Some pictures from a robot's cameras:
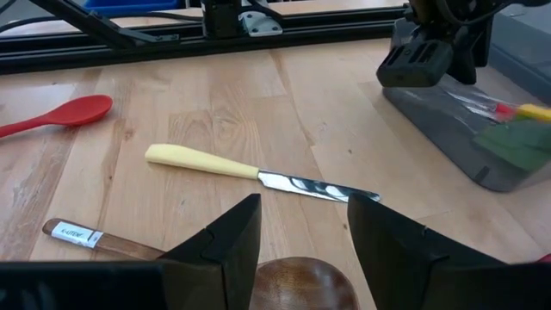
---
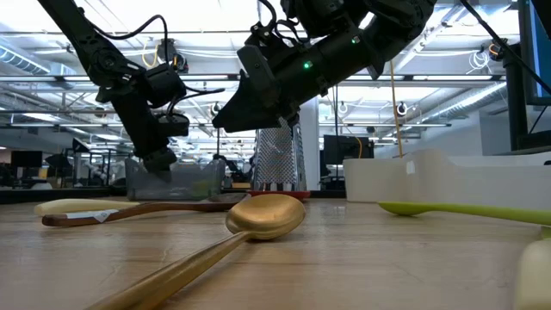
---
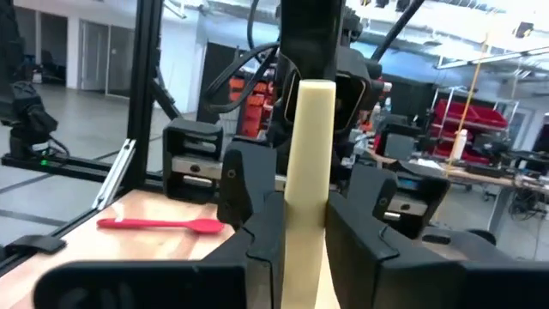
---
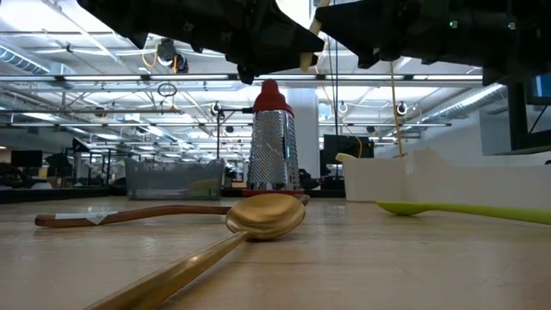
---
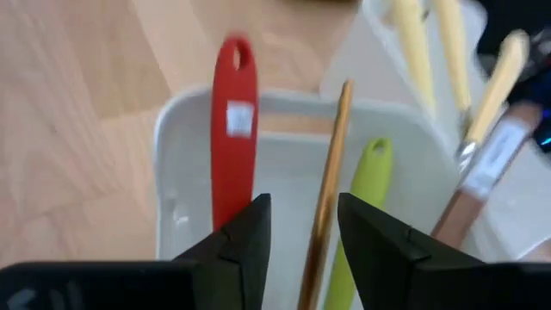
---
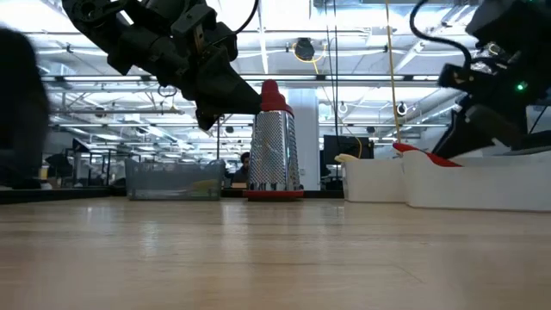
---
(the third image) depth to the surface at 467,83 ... 4.541 m
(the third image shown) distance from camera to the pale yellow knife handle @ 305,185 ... 0.096 m
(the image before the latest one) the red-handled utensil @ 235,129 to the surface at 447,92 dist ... 0.198 m
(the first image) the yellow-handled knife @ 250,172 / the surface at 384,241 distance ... 0.182 m
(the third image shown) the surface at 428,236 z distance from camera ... 0.491 m
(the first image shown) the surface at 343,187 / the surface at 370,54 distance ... 0.257 m
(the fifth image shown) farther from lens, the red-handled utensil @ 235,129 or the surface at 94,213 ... the surface at 94,213
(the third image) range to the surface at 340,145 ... 0.194 m
